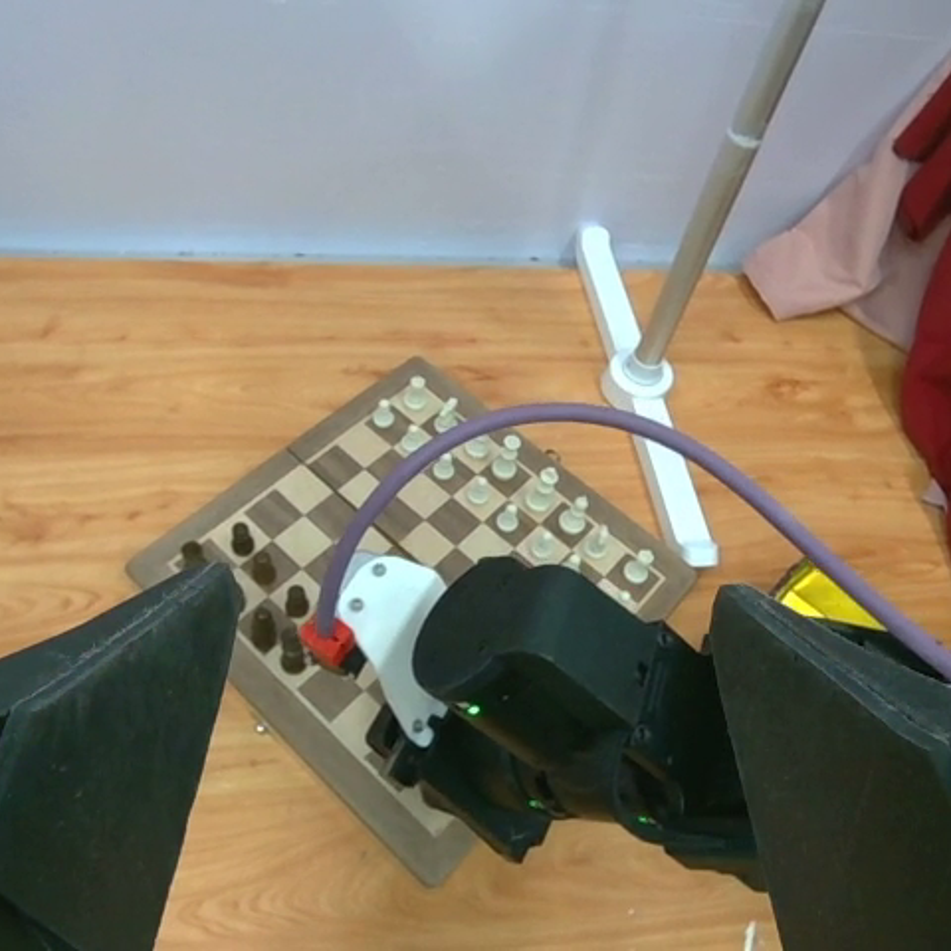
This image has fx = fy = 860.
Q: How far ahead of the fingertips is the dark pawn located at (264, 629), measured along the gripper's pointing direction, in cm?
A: 19.9
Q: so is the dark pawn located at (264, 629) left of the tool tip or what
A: yes
